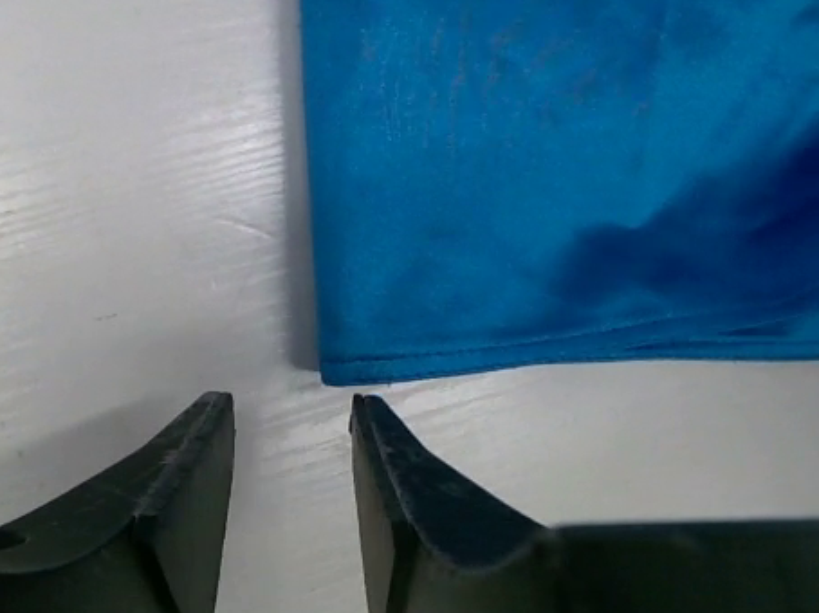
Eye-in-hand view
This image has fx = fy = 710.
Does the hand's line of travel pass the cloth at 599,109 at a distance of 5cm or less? No.
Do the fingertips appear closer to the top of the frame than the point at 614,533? Yes.
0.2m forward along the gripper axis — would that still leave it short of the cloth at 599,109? No.
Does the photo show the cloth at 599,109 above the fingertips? Yes.
